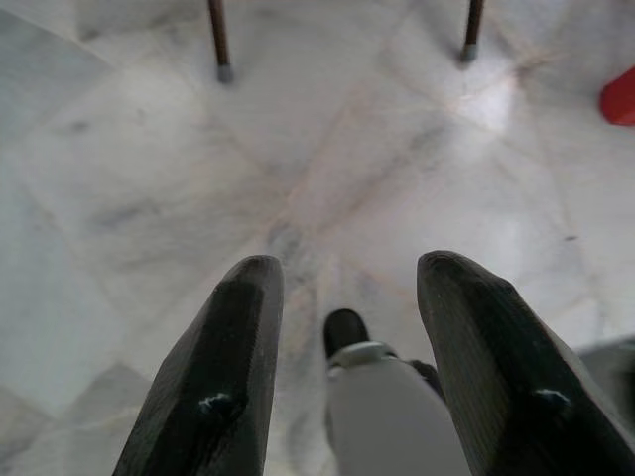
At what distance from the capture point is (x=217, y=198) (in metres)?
0.642

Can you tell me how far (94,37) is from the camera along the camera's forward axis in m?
0.710

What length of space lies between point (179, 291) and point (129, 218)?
0.468 feet

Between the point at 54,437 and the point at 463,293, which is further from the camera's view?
the point at 54,437

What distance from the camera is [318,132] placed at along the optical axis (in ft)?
2.175

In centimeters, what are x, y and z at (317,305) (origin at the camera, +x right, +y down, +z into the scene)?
(-0.4, 10.9, 62.6)

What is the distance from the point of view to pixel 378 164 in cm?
66.1

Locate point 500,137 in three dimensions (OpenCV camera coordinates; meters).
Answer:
(0.307, -0.168, 0.679)

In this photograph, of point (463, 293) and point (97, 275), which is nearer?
point (463, 293)

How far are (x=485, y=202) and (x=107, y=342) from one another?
0.643 m

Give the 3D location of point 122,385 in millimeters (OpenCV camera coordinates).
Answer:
(-304, 230, 611)

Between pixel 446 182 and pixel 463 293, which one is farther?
pixel 446 182

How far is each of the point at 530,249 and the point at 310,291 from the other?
0.367 meters

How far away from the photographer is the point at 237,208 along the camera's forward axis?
2.103ft

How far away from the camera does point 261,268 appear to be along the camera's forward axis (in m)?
0.085

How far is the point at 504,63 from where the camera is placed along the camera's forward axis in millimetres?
699

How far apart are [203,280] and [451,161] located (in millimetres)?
448

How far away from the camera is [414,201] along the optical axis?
25.80 inches

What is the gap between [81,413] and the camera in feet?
1.988

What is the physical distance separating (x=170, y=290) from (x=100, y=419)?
0.221 m

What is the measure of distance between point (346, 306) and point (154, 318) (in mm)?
300
